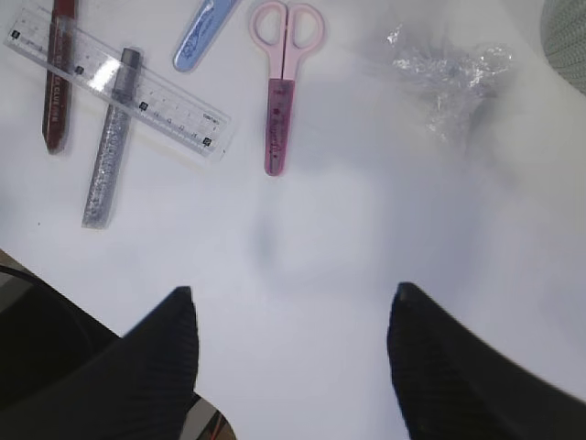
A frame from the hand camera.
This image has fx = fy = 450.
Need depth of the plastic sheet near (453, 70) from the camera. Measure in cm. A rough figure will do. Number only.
32

